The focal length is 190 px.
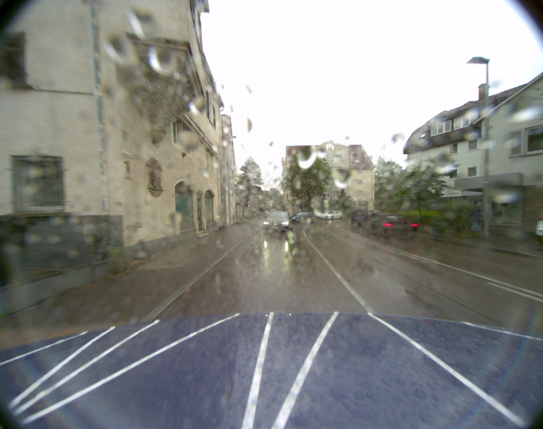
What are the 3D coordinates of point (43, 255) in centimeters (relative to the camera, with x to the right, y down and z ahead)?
(-515, 88, 428)

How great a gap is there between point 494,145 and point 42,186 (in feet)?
65.1

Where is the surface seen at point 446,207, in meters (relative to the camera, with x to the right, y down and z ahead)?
(8.78, -0.47, 9.61)

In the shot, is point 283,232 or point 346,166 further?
point 346,166

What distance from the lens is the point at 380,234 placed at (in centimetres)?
1022

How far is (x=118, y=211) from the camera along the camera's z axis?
460 centimetres

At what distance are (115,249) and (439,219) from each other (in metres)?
13.9

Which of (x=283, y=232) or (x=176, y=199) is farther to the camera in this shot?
(x=283, y=232)

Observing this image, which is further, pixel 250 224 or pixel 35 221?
pixel 250 224

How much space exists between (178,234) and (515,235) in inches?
650

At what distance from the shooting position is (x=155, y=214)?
6.11 m

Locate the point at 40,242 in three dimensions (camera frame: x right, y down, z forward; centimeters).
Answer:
(-520, 57, 427)

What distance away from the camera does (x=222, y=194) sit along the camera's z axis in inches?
654

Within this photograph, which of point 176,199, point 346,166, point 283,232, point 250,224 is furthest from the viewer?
point 346,166

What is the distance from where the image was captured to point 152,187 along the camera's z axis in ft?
19.6

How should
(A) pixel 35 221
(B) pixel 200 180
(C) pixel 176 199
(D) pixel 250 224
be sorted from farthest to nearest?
1. (D) pixel 250 224
2. (B) pixel 200 180
3. (C) pixel 176 199
4. (A) pixel 35 221

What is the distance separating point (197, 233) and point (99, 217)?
5394mm

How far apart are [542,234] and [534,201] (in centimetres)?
474

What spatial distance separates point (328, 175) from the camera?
35026mm

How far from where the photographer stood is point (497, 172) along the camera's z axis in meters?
11.0

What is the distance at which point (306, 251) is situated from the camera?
7573 millimetres

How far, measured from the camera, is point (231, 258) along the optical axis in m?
6.78

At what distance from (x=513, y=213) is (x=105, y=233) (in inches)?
770
